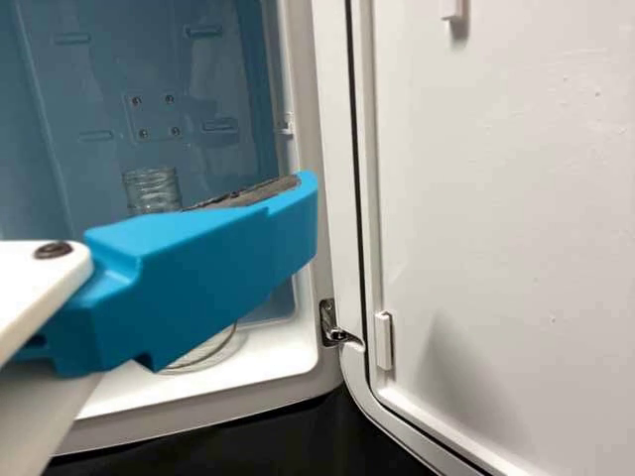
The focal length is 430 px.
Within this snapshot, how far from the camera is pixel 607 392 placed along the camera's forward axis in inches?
5.74

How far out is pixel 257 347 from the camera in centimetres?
32.8

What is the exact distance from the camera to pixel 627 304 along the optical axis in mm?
136

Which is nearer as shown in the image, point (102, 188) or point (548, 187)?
point (548, 187)

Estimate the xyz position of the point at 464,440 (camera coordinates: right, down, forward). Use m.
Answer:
(0.072, 0.096, 0.206)

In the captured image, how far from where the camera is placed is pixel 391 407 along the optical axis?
246 mm

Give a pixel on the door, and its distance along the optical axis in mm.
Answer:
(495,248), 172 mm

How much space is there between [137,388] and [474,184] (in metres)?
0.254

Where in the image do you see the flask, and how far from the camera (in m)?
(151,188), 0.288 m

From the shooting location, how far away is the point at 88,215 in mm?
431

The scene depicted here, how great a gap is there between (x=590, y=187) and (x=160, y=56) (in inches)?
15.31

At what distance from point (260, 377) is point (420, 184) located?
0.174 meters

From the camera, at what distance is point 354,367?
10.62 inches

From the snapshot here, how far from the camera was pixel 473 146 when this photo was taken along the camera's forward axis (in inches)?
6.73

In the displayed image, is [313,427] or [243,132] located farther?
[243,132]

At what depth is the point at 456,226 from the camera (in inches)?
7.31

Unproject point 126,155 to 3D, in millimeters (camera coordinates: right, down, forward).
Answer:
(-183, -82, 425)

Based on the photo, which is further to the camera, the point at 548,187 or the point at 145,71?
the point at 145,71

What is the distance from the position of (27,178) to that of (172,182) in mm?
189
